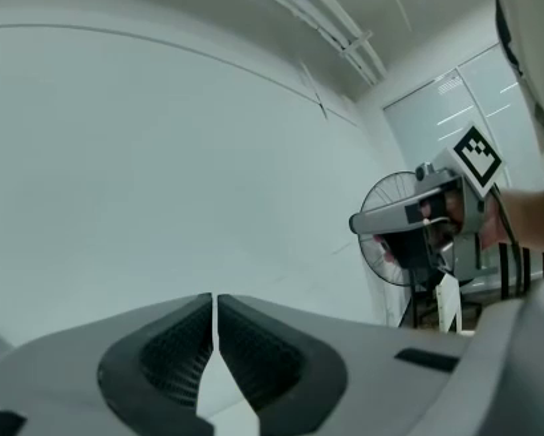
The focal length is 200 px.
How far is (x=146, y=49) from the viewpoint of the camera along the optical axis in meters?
0.541

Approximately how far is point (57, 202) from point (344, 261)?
1.304 m

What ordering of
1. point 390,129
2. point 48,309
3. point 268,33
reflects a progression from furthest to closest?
1. point 390,129
2. point 268,33
3. point 48,309

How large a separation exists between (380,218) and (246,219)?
557 millimetres

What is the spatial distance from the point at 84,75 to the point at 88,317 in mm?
746

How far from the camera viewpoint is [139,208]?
1.528 ft

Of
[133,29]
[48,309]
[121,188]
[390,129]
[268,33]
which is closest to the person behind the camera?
[48,309]

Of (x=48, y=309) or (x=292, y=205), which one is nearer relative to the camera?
(x=48, y=309)

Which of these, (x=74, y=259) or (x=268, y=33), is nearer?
(x=74, y=259)

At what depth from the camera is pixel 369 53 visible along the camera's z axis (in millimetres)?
1779

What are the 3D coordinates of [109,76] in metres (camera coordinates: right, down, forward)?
(-0.523, -0.484, 0.425)

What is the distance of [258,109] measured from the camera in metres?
0.946

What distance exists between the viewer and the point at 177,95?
2.016ft

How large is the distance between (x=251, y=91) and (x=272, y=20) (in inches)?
52.99

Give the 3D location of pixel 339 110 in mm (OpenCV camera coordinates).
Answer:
(713, -1029, 1876)

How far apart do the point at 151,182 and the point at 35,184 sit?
32.5 centimetres

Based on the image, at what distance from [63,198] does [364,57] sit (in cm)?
276.3

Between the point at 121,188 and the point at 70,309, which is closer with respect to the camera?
the point at 70,309

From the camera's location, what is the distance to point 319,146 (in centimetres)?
130.5

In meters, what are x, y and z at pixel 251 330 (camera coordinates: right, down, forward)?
(-0.007, 0.049, 0.084)

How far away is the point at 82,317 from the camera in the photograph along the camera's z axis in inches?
12.47

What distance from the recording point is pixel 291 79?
1.356 metres

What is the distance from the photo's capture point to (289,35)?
5.548 feet
